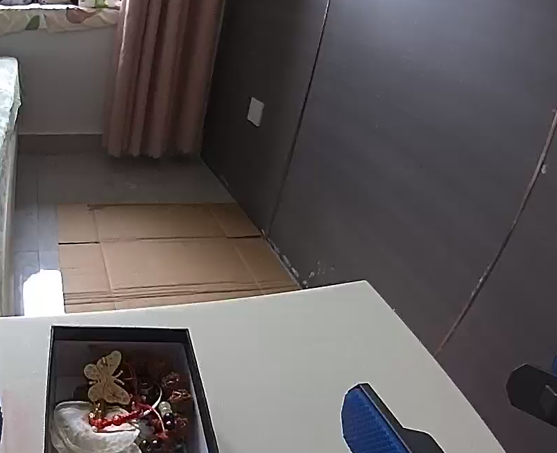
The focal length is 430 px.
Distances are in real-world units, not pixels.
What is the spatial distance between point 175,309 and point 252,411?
13.7 cm

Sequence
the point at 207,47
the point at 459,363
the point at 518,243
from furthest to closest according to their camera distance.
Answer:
the point at 207,47, the point at 459,363, the point at 518,243

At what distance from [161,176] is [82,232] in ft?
1.791

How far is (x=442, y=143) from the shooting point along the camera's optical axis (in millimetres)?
858

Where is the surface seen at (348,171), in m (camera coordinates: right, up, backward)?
(0.190, 0.147, -1.122)

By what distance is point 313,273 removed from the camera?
125.9 cm

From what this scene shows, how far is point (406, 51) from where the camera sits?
0.917 meters

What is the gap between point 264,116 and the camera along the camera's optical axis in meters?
1.475

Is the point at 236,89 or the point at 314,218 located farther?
the point at 236,89

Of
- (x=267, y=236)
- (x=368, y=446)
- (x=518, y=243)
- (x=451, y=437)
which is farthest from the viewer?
(x=267, y=236)

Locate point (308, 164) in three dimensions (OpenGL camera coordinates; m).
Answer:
(0.093, 0.184, -1.274)

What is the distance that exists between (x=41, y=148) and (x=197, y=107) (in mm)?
703

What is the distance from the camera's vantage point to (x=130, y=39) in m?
1.437

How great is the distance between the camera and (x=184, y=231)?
140.1cm

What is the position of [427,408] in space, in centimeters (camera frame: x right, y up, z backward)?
(16.1, -17.5, -38.9)

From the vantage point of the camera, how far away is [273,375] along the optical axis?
376mm

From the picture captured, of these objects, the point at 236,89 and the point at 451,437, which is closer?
the point at 451,437

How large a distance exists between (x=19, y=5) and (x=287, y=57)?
3.709 feet

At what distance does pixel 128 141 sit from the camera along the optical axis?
1.663 meters

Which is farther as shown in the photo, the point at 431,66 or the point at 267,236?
the point at 267,236

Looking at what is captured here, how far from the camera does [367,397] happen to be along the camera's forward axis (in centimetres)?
10.5

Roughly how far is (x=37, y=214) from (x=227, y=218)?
2.217ft

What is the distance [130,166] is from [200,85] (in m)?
0.461
